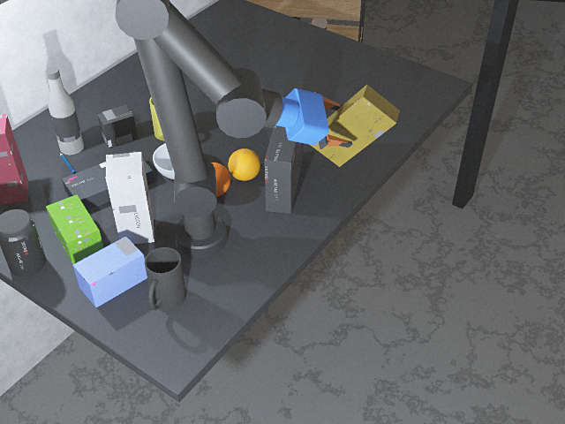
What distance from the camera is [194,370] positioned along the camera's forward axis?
1422 mm

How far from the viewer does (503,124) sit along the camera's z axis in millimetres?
3419

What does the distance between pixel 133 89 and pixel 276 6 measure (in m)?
1.01

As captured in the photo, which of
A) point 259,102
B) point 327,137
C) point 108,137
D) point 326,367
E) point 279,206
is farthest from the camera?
point 326,367

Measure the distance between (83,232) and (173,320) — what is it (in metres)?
0.28

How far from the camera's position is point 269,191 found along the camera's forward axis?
168.6cm

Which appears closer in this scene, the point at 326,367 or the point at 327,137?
the point at 327,137

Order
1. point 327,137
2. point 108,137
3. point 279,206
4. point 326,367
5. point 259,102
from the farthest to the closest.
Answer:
point 326,367 → point 108,137 → point 279,206 → point 327,137 → point 259,102

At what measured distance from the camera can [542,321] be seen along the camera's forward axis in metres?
2.62

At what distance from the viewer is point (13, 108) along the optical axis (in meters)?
1.97

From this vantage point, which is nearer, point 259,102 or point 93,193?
point 259,102

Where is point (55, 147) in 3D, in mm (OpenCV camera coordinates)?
(-579, -165, 1905)

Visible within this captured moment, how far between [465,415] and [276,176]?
3.816ft

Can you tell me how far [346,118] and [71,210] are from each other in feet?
2.10

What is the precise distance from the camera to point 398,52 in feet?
12.64

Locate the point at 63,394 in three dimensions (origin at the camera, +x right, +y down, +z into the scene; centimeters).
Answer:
(-70.8, 58.8, 241.4)

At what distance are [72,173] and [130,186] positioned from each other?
1.145ft

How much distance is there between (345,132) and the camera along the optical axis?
4.854 ft

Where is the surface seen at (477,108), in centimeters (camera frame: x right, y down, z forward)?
(69.9, -37.3, 268.7)

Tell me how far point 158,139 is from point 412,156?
160.0 centimetres

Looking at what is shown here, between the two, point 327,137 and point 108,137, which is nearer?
point 327,137

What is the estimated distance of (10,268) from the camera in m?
1.58

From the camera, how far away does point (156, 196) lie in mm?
1770
